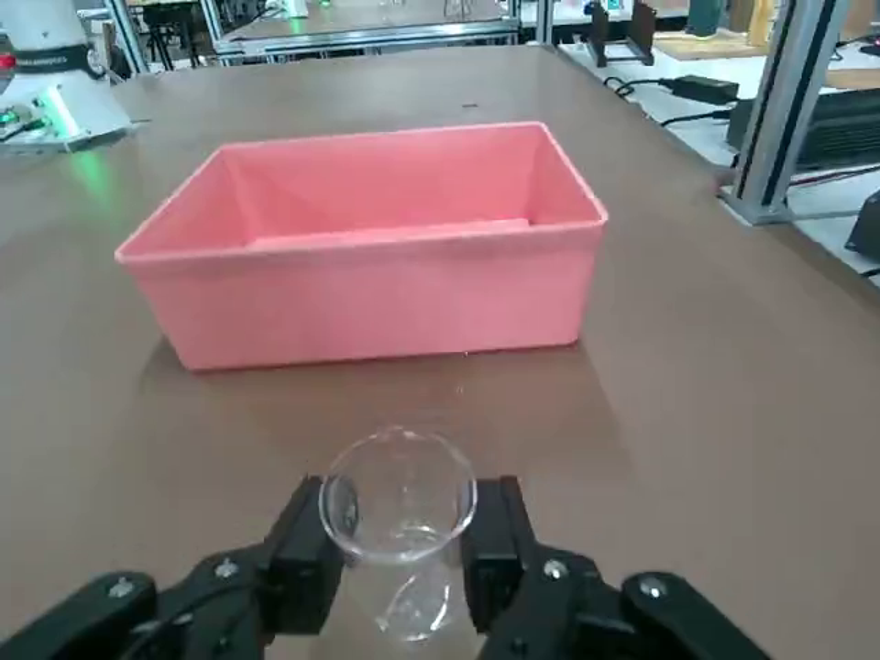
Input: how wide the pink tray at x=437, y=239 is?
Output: 30.3cm
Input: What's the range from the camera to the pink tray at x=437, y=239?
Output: 33.1cm
